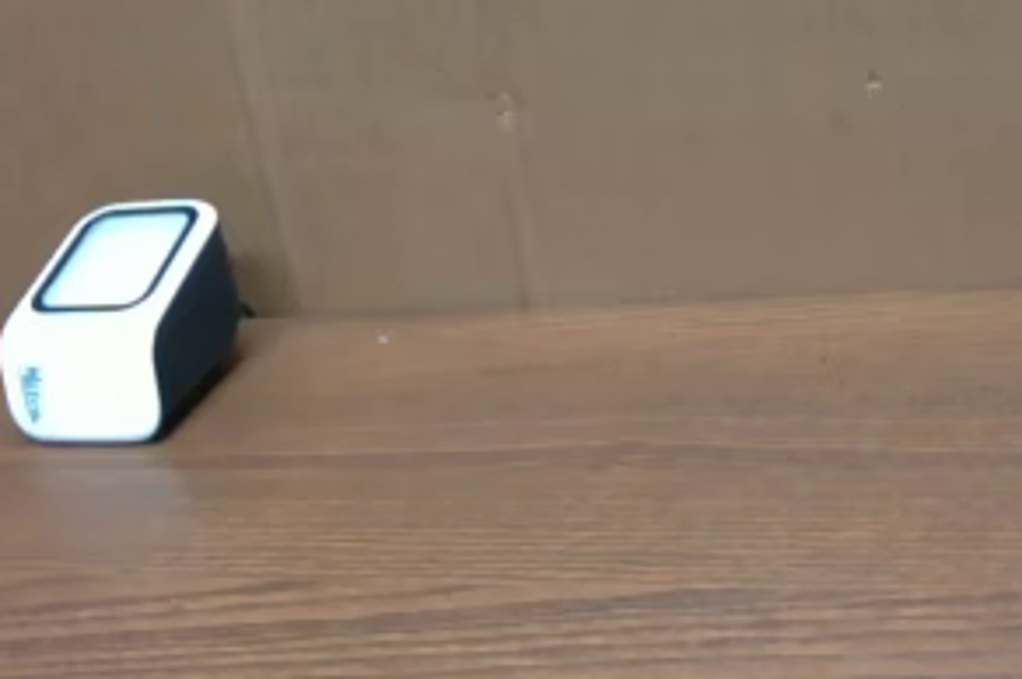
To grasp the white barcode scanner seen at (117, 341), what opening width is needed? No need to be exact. About 11 centimeters
